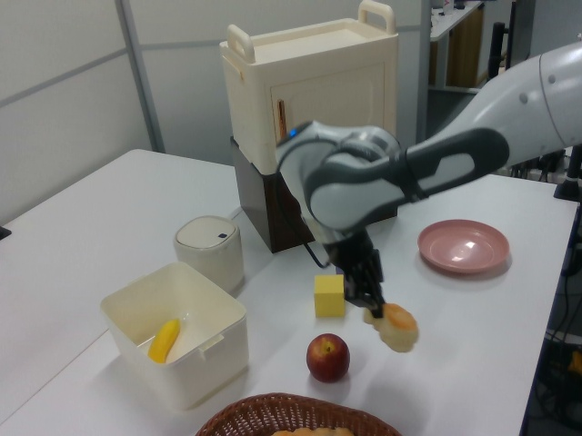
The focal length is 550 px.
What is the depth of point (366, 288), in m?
0.911
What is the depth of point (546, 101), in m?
0.599
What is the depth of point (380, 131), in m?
0.769
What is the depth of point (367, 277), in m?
0.890
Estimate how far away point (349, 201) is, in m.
0.683
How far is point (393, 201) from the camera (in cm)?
67.2
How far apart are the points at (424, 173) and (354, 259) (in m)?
0.257
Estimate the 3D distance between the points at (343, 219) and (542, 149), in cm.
24.2
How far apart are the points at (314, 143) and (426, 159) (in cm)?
19.8
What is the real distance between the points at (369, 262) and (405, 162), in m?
0.299
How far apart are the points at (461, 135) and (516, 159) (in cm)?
7.1
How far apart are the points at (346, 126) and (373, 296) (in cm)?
29.1
